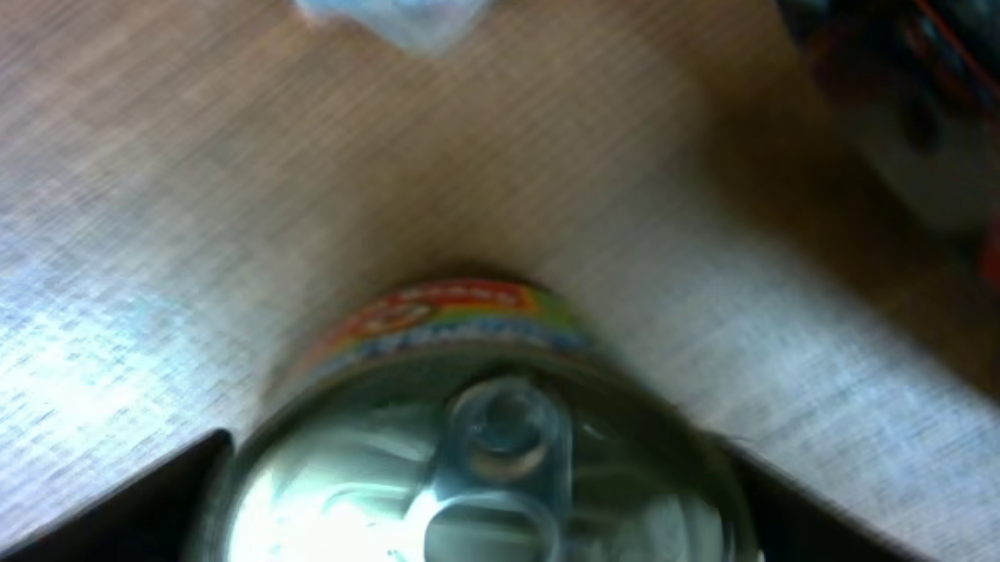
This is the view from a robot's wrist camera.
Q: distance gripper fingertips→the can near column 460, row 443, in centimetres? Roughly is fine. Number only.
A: 3
